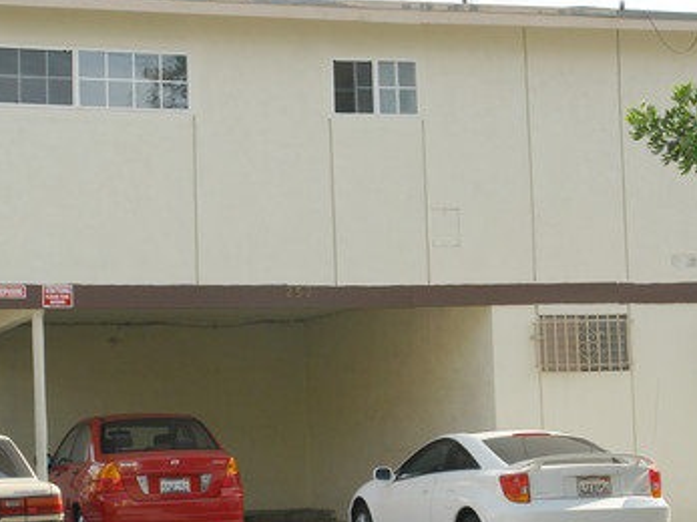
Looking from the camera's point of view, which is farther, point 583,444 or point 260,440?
point 260,440

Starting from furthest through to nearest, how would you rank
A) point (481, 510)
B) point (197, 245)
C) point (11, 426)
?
point (11, 426), point (197, 245), point (481, 510)

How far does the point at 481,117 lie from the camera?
1796 centimetres

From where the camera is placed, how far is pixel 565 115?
1824 centimetres

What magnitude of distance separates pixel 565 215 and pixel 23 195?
6.61 metres

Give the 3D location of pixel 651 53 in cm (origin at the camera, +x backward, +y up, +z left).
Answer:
(-1860, 264, -385)

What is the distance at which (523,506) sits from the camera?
12.6 meters

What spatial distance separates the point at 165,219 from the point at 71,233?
3.60 feet

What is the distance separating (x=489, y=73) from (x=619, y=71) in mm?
1732

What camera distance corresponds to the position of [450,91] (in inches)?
705

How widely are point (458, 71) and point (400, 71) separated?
72cm

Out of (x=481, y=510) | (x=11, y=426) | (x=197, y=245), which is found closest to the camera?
(x=481, y=510)

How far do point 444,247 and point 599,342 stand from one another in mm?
2194

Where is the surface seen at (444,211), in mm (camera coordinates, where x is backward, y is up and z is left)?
(-17706, 598, -1173)

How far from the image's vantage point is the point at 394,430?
19.7 meters

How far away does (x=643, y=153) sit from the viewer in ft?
60.7

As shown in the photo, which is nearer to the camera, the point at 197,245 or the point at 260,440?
the point at 197,245

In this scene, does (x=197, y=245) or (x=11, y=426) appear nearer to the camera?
(x=197, y=245)

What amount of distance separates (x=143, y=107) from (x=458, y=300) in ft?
14.4

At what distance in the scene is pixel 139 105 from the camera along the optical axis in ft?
55.5

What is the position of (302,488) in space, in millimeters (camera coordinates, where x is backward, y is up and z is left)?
(-23152, -3653, 740)

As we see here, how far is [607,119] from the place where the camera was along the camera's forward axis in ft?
60.2

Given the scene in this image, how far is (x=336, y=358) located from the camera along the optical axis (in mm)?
22117
